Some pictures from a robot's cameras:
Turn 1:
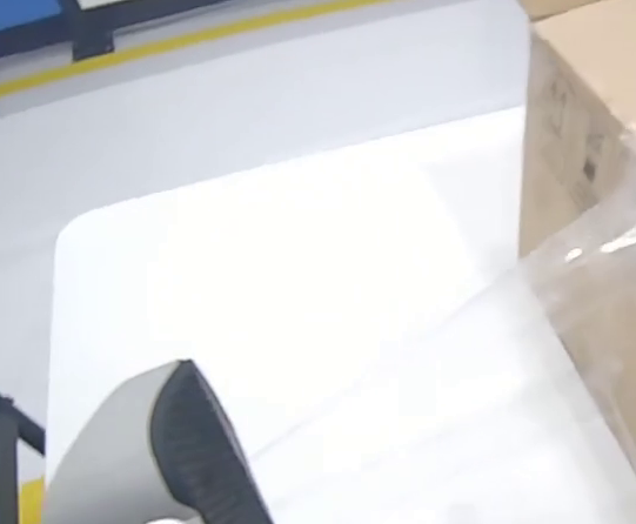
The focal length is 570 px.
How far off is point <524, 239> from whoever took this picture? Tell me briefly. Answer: Roughly 33.7 cm from the viewpoint.
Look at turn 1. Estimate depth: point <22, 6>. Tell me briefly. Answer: I'd say 217.7 cm.
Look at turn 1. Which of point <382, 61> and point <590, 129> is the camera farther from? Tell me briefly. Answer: Point <382, 61>, I'd say.
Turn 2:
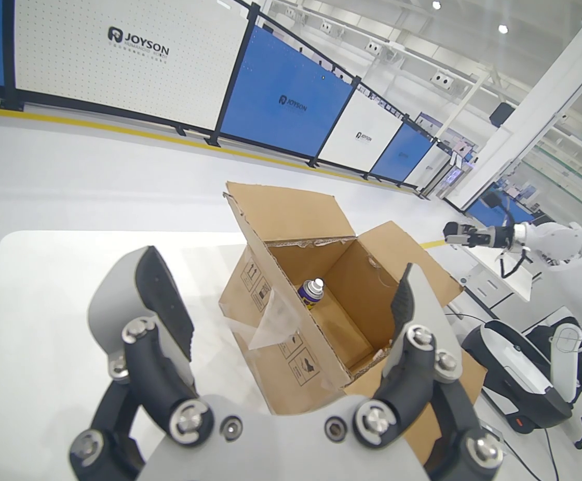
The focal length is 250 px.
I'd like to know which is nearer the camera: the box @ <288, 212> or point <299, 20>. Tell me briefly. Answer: The box @ <288, 212>, by the look of it.
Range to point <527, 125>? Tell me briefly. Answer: The depth is 510.3 cm.
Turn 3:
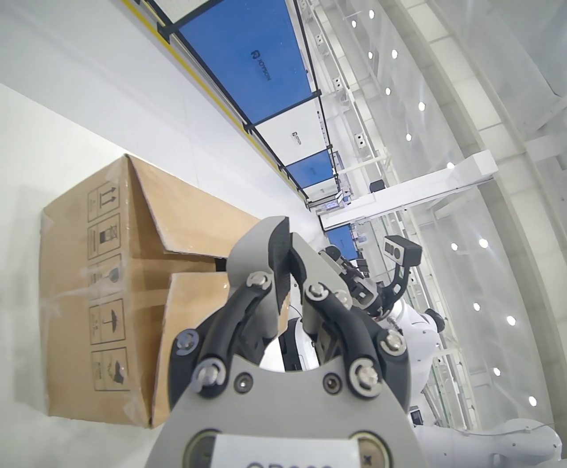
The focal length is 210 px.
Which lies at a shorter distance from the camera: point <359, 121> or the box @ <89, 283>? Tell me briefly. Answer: The box @ <89, 283> is in front.
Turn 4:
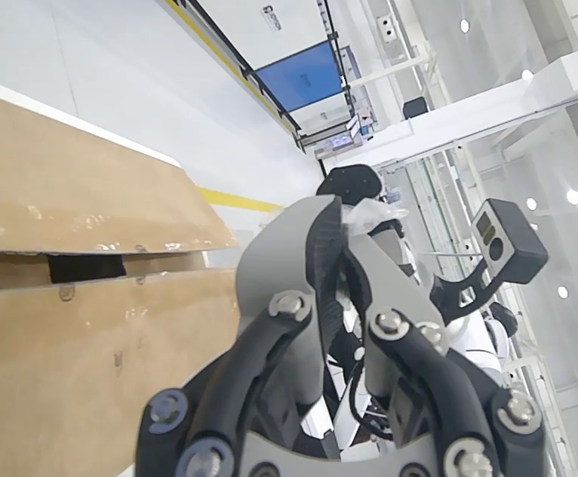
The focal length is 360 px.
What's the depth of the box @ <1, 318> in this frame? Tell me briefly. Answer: Depth: 16.7 cm.
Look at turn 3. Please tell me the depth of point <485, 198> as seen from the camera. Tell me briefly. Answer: About 451.9 cm.
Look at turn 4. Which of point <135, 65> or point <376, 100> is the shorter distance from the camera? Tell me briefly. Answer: I'd say point <135, 65>.
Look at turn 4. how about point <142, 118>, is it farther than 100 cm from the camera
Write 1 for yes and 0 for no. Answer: 1
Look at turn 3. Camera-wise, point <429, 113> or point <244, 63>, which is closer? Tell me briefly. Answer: Closer: point <244, 63>
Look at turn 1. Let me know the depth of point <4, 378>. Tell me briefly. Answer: It's about 121.9 cm away.
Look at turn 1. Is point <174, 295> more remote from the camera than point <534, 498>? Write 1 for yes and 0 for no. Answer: 1
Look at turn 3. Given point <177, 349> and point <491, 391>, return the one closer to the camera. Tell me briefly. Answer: Closer: point <177, 349>
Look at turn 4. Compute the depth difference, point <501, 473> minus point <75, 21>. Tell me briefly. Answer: -151.3 cm, approximately.
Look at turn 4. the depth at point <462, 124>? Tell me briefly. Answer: Maybe 485.8 cm.
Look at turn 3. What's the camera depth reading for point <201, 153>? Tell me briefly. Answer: Maybe 173.0 cm.
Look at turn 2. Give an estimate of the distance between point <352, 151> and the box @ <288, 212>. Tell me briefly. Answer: ~351.9 cm
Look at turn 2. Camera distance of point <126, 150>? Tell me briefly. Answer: I'd say 171.9 cm.
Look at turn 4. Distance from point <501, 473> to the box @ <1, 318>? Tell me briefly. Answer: My estimate is 19.2 cm.
